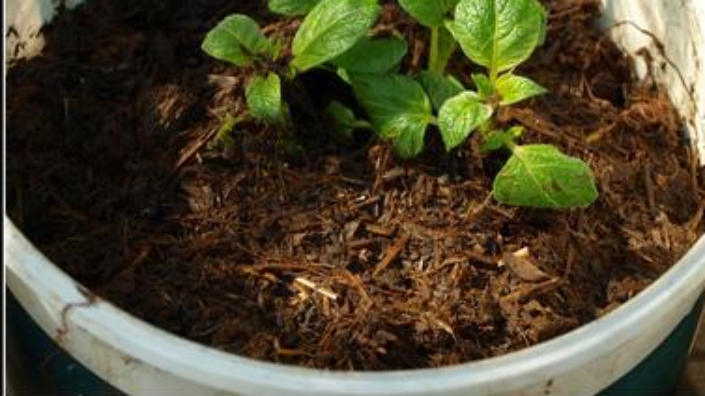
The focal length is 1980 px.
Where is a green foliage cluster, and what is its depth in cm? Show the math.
Location: (397, 92)
Opposite edges: (225, 17), (591, 174)
Apparent size = sqrt((591 - 225)^2 + (174 - 17)^2) = 398 px
Real size ≈ 13.0 cm
Depth = focal length * real size / apparent size = 1980 * 13.0 / 398 = 64.7 cm
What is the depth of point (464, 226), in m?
0.636
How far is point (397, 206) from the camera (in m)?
0.645
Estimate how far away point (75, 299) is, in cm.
55.6
